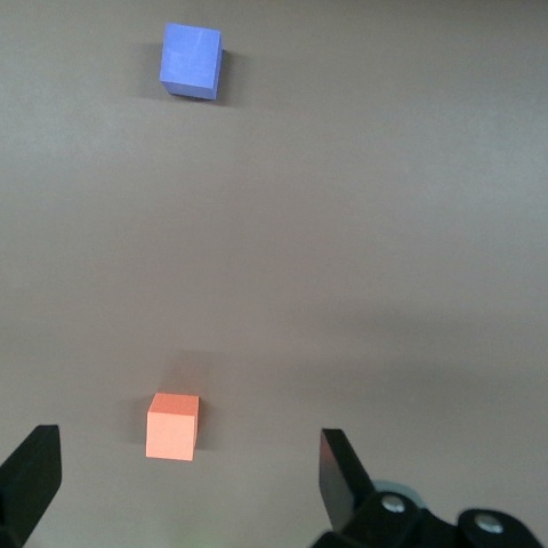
Query: Would reaching the blue block at <193, 48> require the gripper fingertips to move farther than 0.3 m in a straight line?
Result: yes
Query: Looking from the orange block at <172, 411> in the image, is the blue block at <193, 48> up or down?
Result: up
Query: Would the orange block at <172, 411> require a move to the left to line up with the stationary gripper?
Result: no
